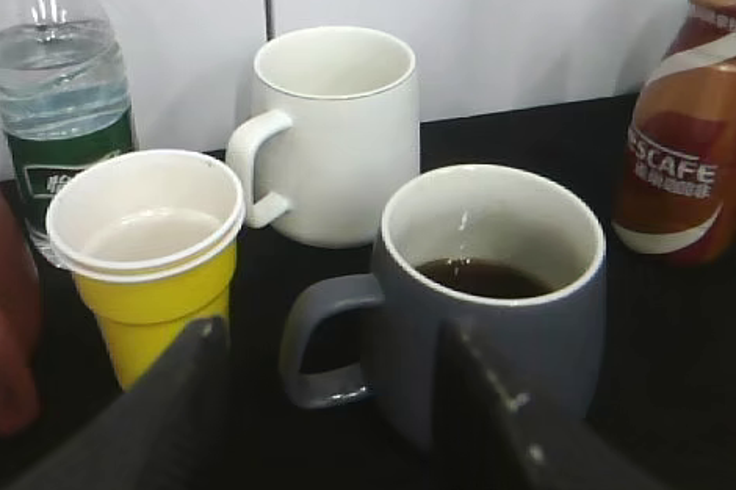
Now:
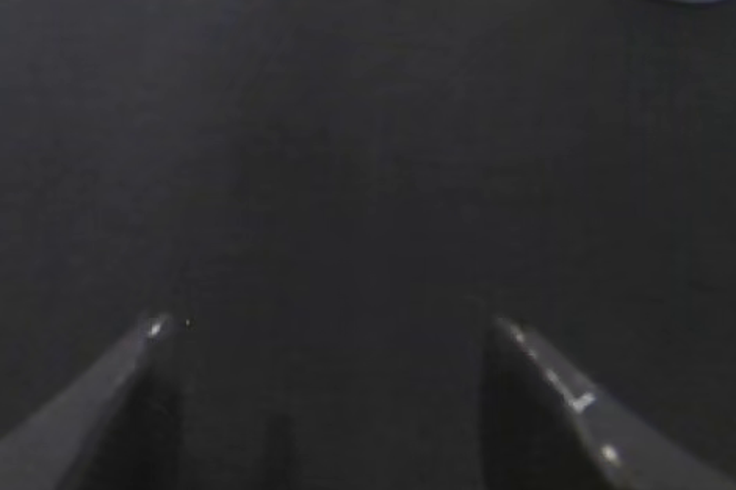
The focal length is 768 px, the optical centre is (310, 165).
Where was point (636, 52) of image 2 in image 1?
out of view
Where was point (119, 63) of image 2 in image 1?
out of view
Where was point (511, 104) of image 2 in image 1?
out of view
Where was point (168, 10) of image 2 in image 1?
out of view
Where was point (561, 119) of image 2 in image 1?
out of view
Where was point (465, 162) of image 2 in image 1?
out of view
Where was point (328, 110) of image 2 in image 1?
out of view
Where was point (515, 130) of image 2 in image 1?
out of view
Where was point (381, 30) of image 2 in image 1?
out of view
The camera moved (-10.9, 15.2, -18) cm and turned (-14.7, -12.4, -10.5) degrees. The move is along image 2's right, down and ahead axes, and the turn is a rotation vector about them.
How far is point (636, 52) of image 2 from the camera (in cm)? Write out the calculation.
In image 1: out of view, so can't triangulate
Depth by eye ≈ 43.9 cm
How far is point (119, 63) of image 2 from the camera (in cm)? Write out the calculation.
In image 1: out of view, so can't triangulate
Depth by eye ≈ 44.2 cm
